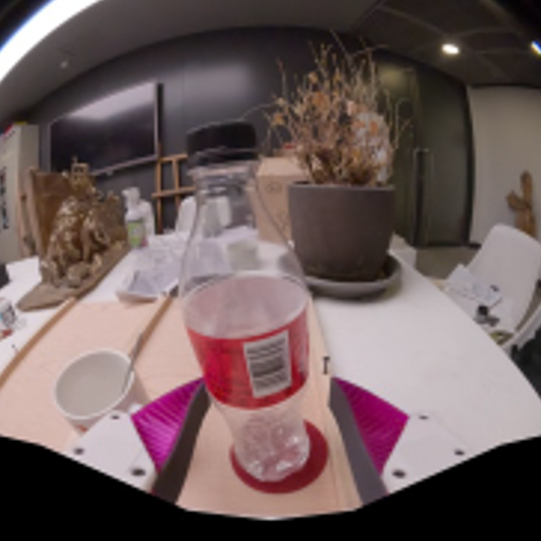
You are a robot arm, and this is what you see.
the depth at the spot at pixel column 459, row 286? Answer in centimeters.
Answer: 97.0
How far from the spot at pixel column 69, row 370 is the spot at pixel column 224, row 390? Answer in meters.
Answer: 0.186
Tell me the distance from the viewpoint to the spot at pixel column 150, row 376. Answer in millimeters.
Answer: 297
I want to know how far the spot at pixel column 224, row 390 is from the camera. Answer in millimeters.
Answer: 117
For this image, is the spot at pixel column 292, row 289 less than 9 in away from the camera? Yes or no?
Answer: Yes.
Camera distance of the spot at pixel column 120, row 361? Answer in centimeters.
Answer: 20.3
